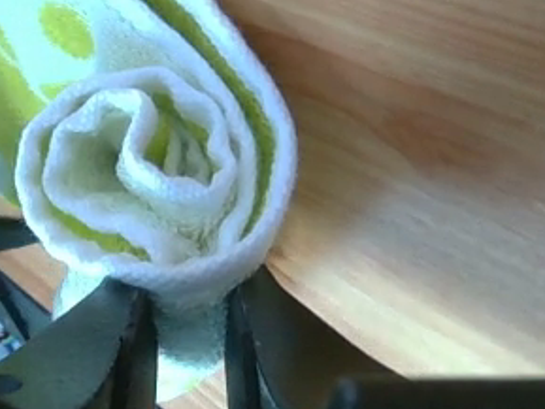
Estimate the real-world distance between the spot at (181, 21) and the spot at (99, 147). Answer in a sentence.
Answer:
Going straight from the spot at (181, 21) to the spot at (99, 147) covers 2.8 cm.
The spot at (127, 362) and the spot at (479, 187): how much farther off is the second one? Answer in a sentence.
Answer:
Along the optical axis, the spot at (479, 187) is offset behind the spot at (127, 362) by 2.7 cm.
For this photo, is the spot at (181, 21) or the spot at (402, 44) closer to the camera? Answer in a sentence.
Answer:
Between the spot at (181, 21) and the spot at (402, 44), the one that comes first in depth is the spot at (402, 44).
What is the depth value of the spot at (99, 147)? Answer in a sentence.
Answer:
The spot at (99, 147) lies at roughly 13.3 cm from the camera.
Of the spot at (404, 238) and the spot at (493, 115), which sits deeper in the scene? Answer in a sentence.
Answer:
In terms of distance to the camera, between the spot at (404, 238) and the spot at (493, 115) the larger belongs to the spot at (404, 238).
